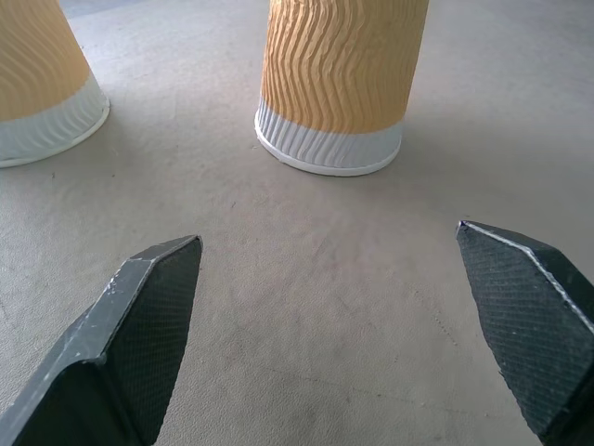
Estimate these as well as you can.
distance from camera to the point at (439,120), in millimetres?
It's 206 millimetres away.
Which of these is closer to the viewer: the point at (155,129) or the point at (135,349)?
The point at (135,349) is closer to the camera.
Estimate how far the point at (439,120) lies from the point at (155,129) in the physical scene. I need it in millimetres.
155 millimetres
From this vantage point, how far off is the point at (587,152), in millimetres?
I'd say 192 millimetres.
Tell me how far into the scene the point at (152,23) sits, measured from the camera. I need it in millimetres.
That's 260 millimetres.
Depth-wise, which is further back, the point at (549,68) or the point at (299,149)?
The point at (549,68), by depth.
